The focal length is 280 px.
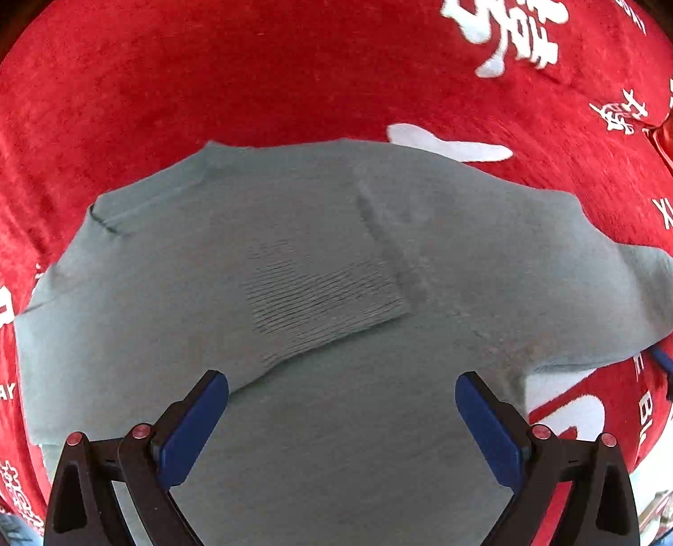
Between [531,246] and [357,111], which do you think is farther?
[357,111]

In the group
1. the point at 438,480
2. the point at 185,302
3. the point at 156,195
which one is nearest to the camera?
the point at 438,480

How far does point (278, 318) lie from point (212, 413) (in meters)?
0.084

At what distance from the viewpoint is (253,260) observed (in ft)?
0.591

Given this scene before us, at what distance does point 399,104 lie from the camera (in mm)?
225

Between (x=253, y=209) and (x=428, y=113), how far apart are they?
0.187 m

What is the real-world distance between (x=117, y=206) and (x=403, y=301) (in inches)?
10.44

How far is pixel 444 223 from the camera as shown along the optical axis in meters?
0.188

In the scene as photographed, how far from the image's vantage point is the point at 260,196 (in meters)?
0.196

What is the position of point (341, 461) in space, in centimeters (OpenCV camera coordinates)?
(0.3, 11.2, 13.6)

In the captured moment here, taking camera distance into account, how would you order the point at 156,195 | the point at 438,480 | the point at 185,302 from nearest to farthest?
the point at 438,480, the point at 185,302, the point at 156,195

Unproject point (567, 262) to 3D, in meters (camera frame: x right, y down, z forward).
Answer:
(0.201, -0.013, 0.178)

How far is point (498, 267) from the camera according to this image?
0.176 meters

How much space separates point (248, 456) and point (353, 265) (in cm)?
14.1

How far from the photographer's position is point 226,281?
0.173 m

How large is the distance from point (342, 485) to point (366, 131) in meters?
0.268

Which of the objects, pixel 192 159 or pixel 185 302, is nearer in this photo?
pixel 185 302

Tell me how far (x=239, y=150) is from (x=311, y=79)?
0.107 meters

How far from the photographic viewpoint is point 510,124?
9.22 inches

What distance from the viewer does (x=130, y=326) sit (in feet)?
0.536

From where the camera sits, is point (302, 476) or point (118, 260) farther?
point (118, 260)

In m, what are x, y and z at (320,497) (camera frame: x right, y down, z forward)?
(-0.011, 0.135, 0.127)

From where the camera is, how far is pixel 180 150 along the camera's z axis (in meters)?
0.210
